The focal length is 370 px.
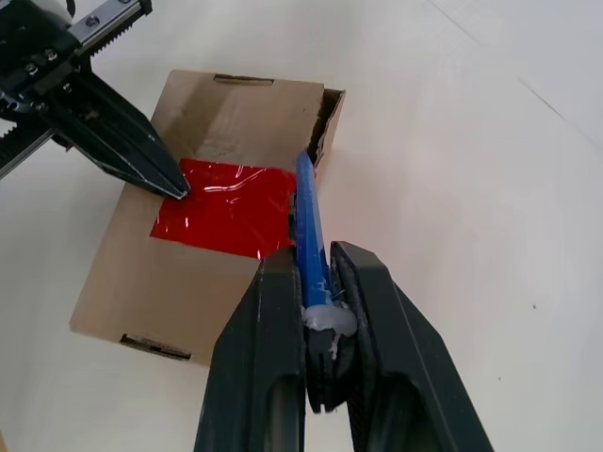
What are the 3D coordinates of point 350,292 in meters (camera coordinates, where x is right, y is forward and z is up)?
(0.011, 0.072, -0.013)

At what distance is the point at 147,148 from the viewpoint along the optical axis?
15.7 cm

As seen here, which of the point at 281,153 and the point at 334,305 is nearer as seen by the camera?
the point at 334,305

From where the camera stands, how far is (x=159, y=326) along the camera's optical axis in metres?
0.138

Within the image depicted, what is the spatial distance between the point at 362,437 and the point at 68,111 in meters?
0.166

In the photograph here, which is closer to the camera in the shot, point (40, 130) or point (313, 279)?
point (313, 279)

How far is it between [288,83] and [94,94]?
8.6cm

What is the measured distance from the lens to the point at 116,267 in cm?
15.0

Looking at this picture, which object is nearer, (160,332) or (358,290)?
(358,290)

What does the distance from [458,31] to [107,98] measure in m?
0.233

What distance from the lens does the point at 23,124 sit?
0.527ft

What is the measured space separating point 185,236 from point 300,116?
0.236ft

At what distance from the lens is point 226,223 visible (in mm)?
151

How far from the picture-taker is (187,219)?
0.154m

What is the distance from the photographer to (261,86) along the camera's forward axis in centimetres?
17.5

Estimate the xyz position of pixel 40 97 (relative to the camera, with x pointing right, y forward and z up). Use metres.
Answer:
(-0.105, 0.152, 0.053)

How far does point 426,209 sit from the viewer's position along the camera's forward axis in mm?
216

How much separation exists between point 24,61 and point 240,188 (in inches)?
3.85

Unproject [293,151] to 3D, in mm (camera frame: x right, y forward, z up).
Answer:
(-1, 159, 32)

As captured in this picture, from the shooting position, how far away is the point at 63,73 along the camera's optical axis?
0.506ft

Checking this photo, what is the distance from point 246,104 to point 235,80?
0.017 m

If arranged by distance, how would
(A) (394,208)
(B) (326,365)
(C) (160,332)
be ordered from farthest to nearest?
(A) (394,208)
(C) (160,332)
(B) (326,365)

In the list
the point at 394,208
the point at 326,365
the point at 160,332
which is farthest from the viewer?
the point at 394,208
